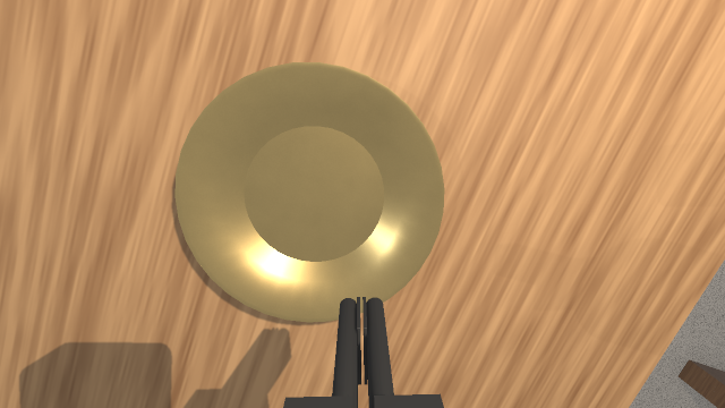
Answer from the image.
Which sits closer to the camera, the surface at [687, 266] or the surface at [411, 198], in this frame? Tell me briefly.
The surface at [411, 198], it seems.
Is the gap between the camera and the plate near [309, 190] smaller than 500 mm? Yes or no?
Yes.
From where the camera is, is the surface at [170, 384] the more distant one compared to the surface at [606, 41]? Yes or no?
Yes.
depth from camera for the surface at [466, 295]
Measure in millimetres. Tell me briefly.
Roughly 270 mm from the viewpoint.
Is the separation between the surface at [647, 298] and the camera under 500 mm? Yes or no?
Yes.
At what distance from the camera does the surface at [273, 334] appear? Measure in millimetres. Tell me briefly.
Somewhere near 270 mm.
